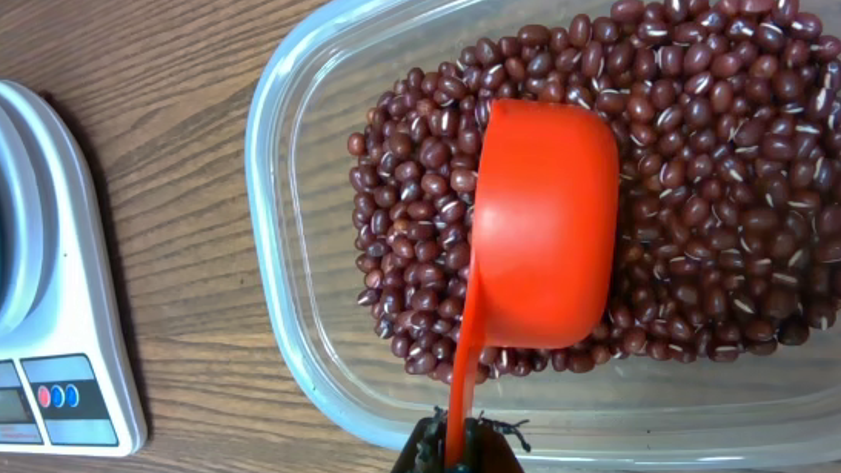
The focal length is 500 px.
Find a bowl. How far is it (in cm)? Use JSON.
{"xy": [807, 404], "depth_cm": 15.3}
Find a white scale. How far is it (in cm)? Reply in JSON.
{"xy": [60, 389], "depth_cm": 27.8}
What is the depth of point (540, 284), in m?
0.103
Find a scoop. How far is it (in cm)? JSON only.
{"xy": [548, 171], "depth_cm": 10.3}
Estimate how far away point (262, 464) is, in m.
0.250
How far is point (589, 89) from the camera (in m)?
0.127
